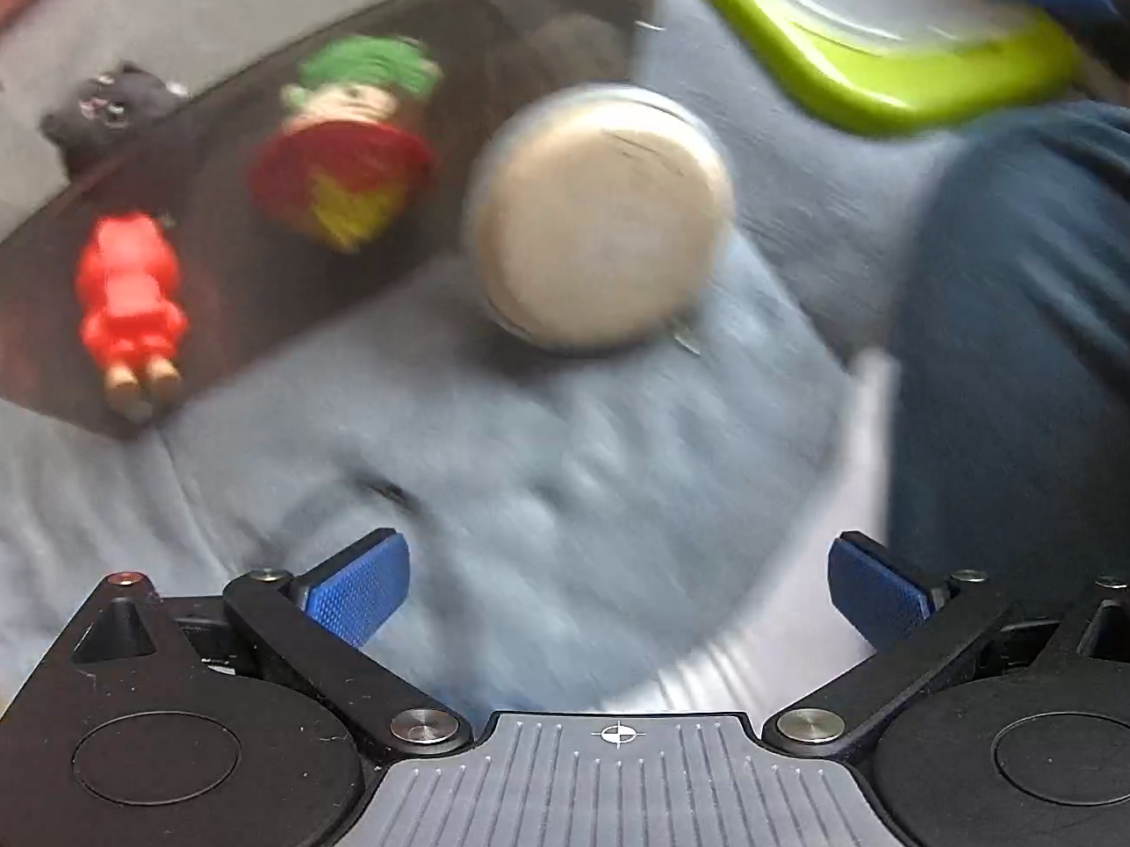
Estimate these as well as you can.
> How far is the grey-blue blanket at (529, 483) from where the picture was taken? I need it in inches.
In camera coordinates, the grey-blue blanket at (529, 483) has a depth of 9.2 in.
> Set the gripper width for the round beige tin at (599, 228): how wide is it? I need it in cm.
A grasp on the round beige tin at (599, 228) requires a jaw opening of about 9.4 cm.
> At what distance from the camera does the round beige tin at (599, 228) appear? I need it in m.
Measured from the camera, the round beige tin at (599, 228) is 0.211 m away.
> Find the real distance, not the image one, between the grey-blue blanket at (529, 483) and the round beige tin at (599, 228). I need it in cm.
The segment joining the grey-blue blanket at (529, 483) and the round beige tin at (599, 228) has a length of 9.3 cm.
